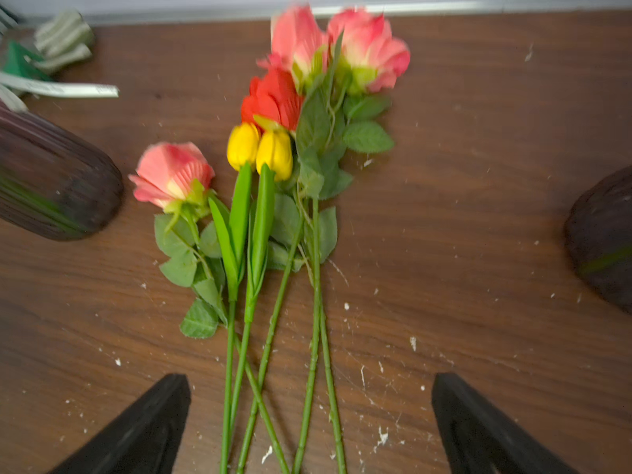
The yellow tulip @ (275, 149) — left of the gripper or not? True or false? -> true
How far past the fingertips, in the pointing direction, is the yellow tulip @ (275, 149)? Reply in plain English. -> The axial distance from the jaws to the yellow tulip @ (275, 149) is 7.6 inches.
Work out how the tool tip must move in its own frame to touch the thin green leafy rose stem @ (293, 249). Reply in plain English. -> The fingertips will meet the thin green leafy rose stem @ (293, 249) after a gripper-frame move of 0.1 inches left, 1.2 inches down and 6.0 inches forward.
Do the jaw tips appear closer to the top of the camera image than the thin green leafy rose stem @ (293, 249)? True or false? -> False.
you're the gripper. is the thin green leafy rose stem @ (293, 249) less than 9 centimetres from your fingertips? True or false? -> false
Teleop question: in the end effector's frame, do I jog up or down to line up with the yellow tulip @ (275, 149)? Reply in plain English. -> In the gripper's frame, pointing straight at the yellow tulip @ (275, 149) requires the gripper to move up.
